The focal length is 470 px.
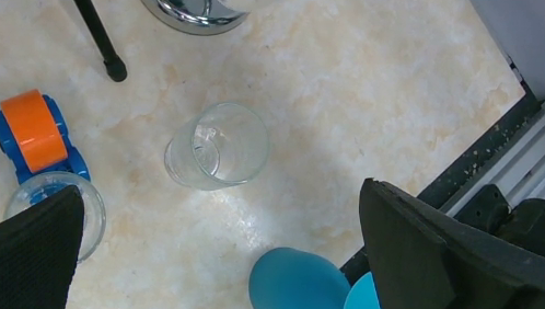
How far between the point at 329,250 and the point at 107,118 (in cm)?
27.6

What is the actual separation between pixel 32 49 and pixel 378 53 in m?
0.397

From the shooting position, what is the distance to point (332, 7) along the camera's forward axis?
0.574 m

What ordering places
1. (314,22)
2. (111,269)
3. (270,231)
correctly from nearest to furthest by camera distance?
(111,269)
(270,231)
(314,22)

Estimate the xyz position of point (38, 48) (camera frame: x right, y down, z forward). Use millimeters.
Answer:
(-222, -100, 425)

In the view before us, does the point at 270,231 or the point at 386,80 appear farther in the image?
the point at 386,80

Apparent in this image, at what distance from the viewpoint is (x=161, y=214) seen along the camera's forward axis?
0.458 metres

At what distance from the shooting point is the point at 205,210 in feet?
1.565

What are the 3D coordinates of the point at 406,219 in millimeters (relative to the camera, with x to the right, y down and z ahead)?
(32, 15, 117)

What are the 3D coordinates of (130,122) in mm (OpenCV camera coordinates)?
(-140, -32, 455)

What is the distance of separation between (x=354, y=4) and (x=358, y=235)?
278 millimetres

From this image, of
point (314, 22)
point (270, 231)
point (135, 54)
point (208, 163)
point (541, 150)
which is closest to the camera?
point (208, 163)

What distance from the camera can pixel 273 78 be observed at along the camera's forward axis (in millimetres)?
528

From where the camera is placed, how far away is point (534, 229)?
0.476 metres

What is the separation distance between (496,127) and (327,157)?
0.899 ft

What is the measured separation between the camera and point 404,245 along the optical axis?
0.118 m

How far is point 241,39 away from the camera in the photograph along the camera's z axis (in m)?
0.517

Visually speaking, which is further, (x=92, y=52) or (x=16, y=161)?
(x=92, y=52)

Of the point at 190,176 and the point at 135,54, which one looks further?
the point at 135,54

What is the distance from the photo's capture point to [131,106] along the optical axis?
1.500 ft

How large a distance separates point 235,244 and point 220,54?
7.94 inches

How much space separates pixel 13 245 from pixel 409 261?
88 mm

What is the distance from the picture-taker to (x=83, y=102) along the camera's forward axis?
0.438 meters
